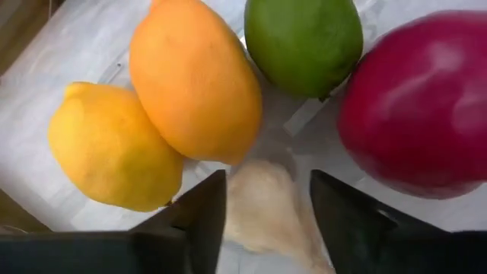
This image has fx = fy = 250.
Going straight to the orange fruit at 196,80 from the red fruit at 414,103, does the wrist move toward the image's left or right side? Left.
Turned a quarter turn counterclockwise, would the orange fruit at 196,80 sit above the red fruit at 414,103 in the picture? No.
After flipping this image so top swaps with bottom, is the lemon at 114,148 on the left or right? Left.
